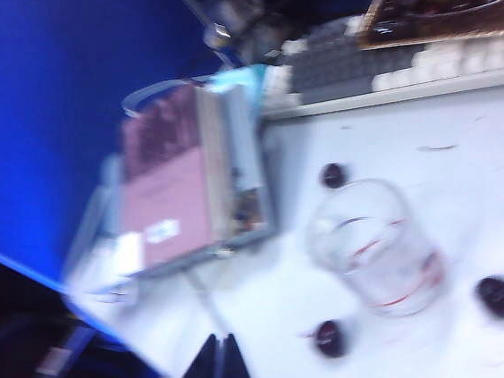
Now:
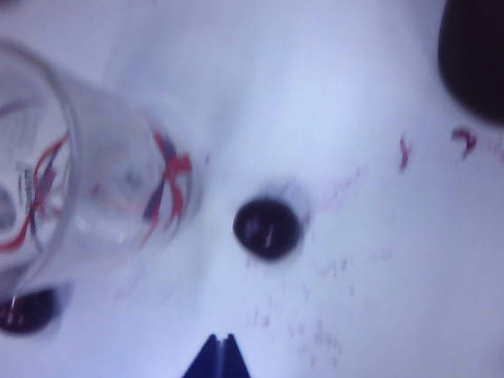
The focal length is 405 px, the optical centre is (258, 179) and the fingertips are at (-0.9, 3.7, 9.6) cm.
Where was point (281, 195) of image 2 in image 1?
out of view
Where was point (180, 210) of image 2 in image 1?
[438, 284]
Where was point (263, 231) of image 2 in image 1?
[494, 290]
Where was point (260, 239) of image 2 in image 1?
[493, 295]
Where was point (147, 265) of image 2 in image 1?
[409, 325]
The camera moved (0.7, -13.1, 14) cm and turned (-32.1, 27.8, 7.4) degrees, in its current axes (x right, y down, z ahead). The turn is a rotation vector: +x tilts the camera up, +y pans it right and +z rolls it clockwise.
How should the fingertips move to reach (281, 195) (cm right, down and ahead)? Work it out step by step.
In image 1: out of view, so can't triangulate
Depth by eye ≈ 19.2 cm
Right of the camera = (x - centre x) · depth / focal length = (281 - 258) · 19.2 / 405 = 1.1 cm
Down from the camera = (y - centre y) · depth / focal length = (195 - 179) · 19.2 / 405 = 0.8 cm
Offset = (right, down, depth) - fingertips = (1.1, 0.8, 19.2) - (-0.9, 3.7, 9.6) = (2.0, -2.9, 9.6) cm
Between the fingers? no
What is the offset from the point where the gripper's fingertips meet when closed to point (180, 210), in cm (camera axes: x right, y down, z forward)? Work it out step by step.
In image 1: (438, 284)
Lens distortion: small
Corrected for the turn = (438, 284) rotated by (32.1, -27.8, -7.4) degrees = (225, 37)
Parallax in y = 37 - 210 = -173 px
Pixels from centre = 37 - 179 = -142 px
Depth = (focal length · move down - pixels from centre · move ahead) / parallax = (405 · (-13.1) - (-142) · 14) / (-173) = (-5305.5 - (-1988)) / (-173) = -3317.5 / (-173) = 19.2 cm
Right of the camera = (x - centre x) · depth / focal length = (180 - 258) · 19.2 / 405 = -3.7 cm
Down from the camera = (y - centre y) · depth / focal length = (210 - 179) · 19.2 / 405 = 1.5 cm
Offset = (right, down, depth) - fingertips = (-3.7, 1.5, 19.2) - (-0.9, 3.7, 9.6) = (-2.8, -2.2, 9.6) cm
Between the fingers? no
